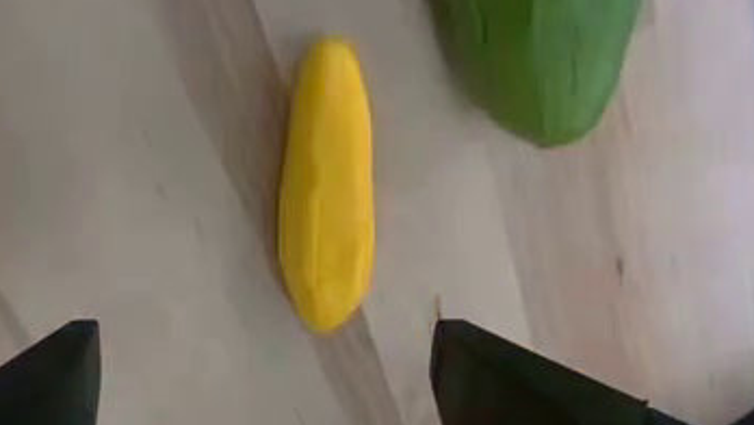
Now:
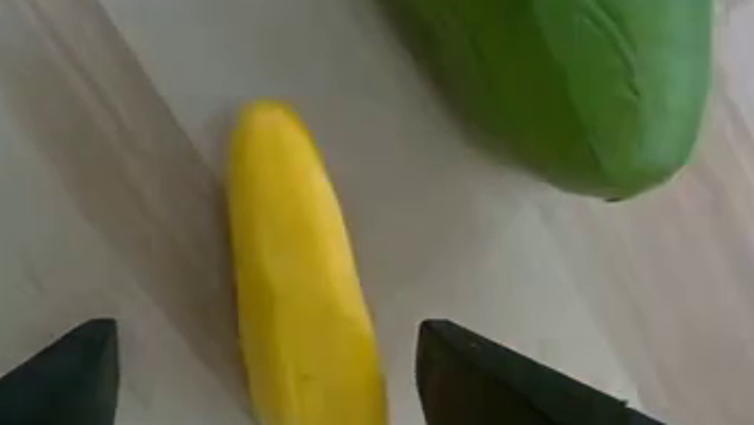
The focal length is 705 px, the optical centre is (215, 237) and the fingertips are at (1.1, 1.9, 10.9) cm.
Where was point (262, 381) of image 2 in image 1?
[291, 234]
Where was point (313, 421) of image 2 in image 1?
[325, 265]
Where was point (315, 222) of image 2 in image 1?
[355, 135]
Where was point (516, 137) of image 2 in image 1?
[491, 99]
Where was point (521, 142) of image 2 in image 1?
[493, 102]
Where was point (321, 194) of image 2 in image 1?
[363, 116]
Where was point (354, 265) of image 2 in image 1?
[371, 169]
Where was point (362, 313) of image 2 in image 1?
[370, 200]
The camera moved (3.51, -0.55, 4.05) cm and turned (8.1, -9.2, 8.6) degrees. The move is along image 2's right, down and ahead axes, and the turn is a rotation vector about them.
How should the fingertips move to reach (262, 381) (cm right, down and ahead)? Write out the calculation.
Match in image 1: (291, 234)
Lens distortion: small
With the camera's turn undone = (291, 234) rotated by (-8.1, 9.2, -8.6) degrees = (416, 315)
Parallax in x = 416 - 262 = 154 px
Pixels from centre = 416 - 215 = 201 px
Depth = (focal length * move right - pixels from centre * move ahead) / parallax = (705 * 3.51 - 201 * 4.05) / 154 = (2474.55 - 814.05) / 154 = 1660.5 / 154 = 10.8 cm
Right of the camera = (x - centre x) * depth / focal length = (262 - 215) * 10.8 / 705 = 0.7 cm
Down from the camera = (y - centre y) * depth / focal length = (381 - 237) * 10.8 / 705 = 2.2 cm
From the fingertips = (right, down, depth) - fingertips = (0.7, 2.2, 10.8) - (1.1, 1.9, 10.9) = (-0.4, 0.3, -0.1) cm
Between the fingers? yes
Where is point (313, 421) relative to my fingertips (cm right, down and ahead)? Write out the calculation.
Match in image 1: (325, 265)
Lens distortion: small
With the camera's turn undone = (325, 265) rotated by (-8.1, 9.2, -8.6) degrees = (458, 342)
Parallax in x = 458 - 313 = 145 px
Pixels from centre = 458 - 215 = 243 px
Depth = (focal length * move right - pixels from centre * move ahead) / parallax = (705 * 3.51 - 243 * 4.05) / 145 = (2474.55 - 984.15) / 145 = 1490.4 / 145 = 10.3 cm
Right of the camera = (x - centre x) * depth / focal length = (313 - 215) * 10.3 / 705 = 1.4 cm
Down from the camera = (y - centre y) * depth / focal length = (421 - 237) * 10.3 / 705 = 2.7 cm
From the fingertips = (right, down, depth) - fingertips = (1.4, 2.7, 10.3) - (1.1, 1.9, 10.9) = (0.3, 0.8, -0.6) cm
Between the fingers? yes
